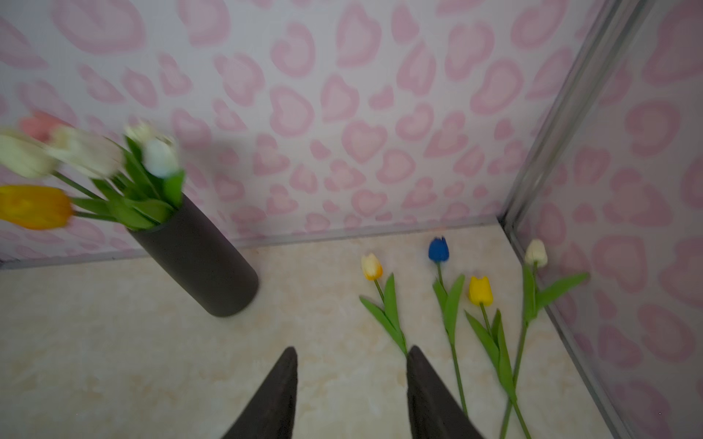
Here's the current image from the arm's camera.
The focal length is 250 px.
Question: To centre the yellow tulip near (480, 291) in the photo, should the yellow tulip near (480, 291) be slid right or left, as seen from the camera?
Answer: left

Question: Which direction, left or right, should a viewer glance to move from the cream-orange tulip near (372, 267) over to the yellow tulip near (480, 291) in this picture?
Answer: right

